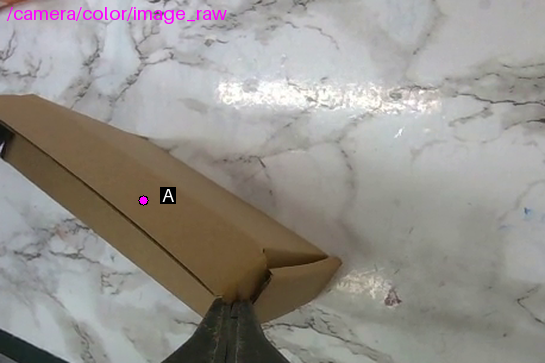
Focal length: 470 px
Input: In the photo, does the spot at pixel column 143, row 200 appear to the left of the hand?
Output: Yes
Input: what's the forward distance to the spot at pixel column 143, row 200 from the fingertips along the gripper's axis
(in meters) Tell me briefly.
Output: About 0.039 metres along the axis.
